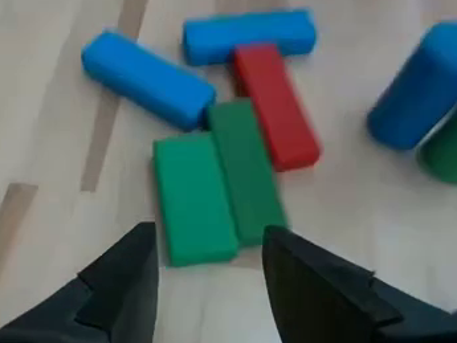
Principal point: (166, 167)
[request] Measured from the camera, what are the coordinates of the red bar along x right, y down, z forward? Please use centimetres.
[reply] (5.6, -1.0, 20.7)
